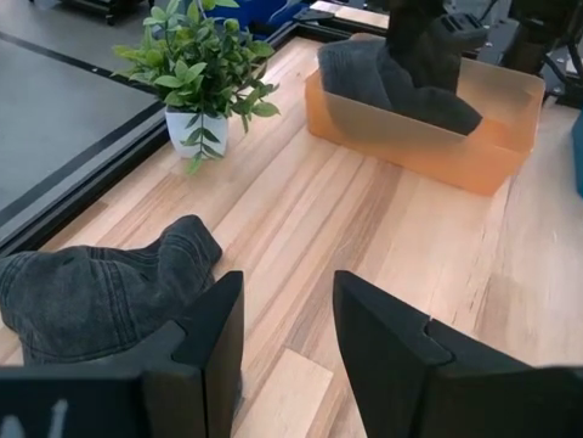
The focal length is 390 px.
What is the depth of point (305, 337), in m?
0.323
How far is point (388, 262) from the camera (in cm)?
37.7
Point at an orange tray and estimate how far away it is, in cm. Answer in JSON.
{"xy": [471, 162], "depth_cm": 41.4}
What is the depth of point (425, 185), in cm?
45.0
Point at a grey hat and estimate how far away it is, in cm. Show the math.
Position in the image: (85, 297)
Endpoints: (3, 318), (211, 272)
Apparent size = sqrt((211 - 3)^2 + (318 - 272)^2) = 213 px
True size ≈ 16.0 cm
Depth = focal length * true size / apparent size = 390 * 16.0 / 213 = 29.3 cm
